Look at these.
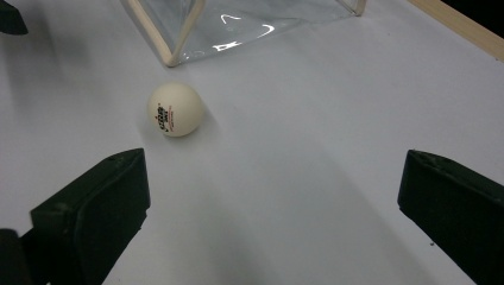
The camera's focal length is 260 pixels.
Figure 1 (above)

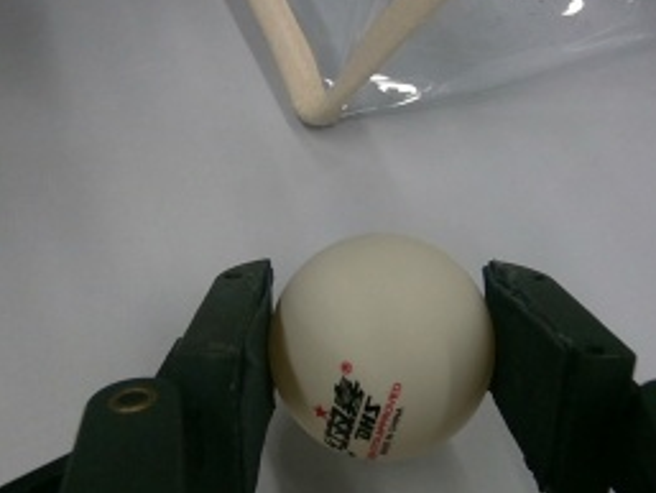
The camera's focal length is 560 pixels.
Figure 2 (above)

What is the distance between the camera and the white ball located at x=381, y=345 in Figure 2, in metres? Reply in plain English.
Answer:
The depth is 0.069 m.
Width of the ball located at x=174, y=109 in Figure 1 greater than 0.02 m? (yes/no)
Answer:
Yes.
